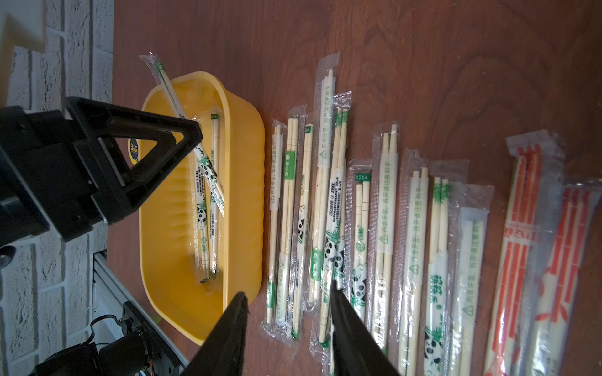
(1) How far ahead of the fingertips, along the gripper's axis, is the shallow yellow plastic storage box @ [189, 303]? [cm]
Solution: 11 centimeters
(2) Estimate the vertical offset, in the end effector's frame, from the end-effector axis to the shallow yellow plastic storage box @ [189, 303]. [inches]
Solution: down 6 inches
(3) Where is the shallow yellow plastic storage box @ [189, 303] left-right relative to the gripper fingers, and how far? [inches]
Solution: left 5 inches
